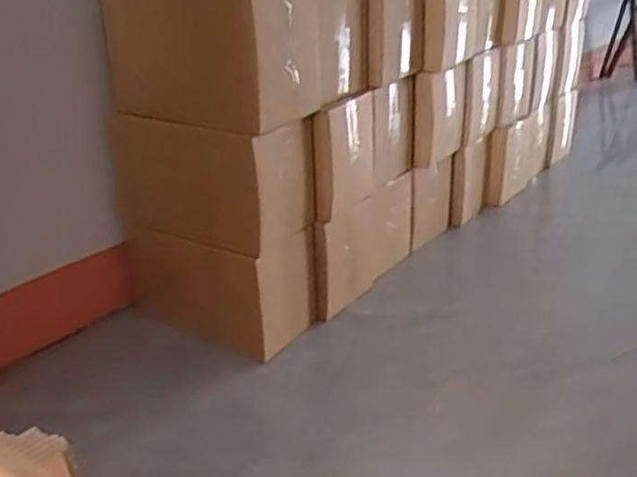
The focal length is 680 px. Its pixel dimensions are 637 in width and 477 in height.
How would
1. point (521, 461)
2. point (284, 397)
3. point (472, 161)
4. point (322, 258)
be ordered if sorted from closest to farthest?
1. point (521, 461)
2. point (284, 397)
3. point (322, 258)
4. point (472, 161)

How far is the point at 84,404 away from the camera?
4.310 feet

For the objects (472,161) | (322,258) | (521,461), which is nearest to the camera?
(521,461)

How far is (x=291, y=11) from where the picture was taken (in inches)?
46.59

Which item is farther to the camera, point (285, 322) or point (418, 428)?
point (285, 322)

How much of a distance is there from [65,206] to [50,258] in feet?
0.384

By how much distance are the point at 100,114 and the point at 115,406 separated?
0.658m

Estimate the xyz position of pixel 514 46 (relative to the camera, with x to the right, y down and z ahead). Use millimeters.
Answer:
(538, -527, 1884)

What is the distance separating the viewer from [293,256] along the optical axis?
1395mm

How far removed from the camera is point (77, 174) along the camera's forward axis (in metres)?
1.466

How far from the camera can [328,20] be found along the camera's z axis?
1.281m

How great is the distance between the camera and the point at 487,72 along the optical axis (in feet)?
5.929

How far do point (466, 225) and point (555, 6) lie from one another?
2.261 ft

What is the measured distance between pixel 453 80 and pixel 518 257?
686 millimetres

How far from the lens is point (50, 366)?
1412 millimetres

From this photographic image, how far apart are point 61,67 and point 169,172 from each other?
0.316 meters

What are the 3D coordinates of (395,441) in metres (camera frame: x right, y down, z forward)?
(0.134, 0.354, 1.187)

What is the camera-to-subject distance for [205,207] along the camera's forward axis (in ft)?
4.393

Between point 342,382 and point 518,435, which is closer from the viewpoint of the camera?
point 518,435

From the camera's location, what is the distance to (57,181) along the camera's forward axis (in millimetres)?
1428

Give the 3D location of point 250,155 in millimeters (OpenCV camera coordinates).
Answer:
(-124, -151, 1229)

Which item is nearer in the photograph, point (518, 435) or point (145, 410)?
point (518, 435)

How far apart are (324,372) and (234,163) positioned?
17.87 inches
